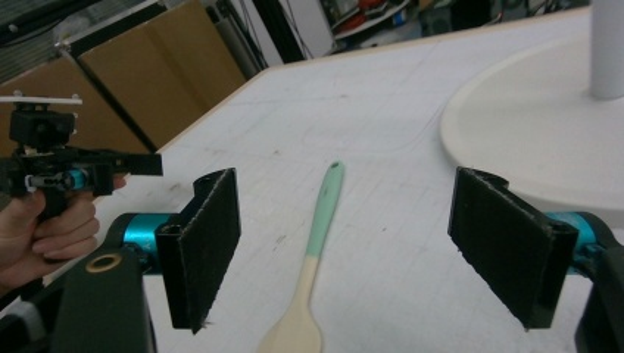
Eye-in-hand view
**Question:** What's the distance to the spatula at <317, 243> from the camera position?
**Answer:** Around 23.1 cm

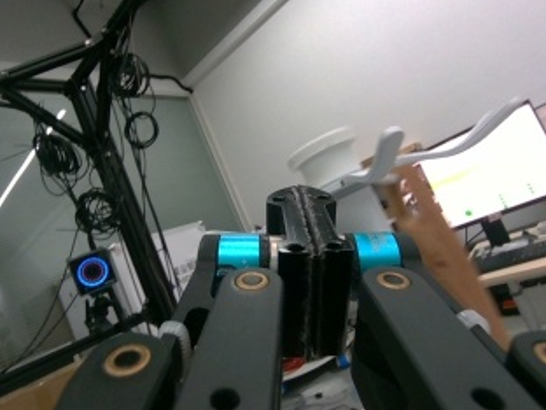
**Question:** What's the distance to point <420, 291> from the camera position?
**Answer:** Around 7.0 cm

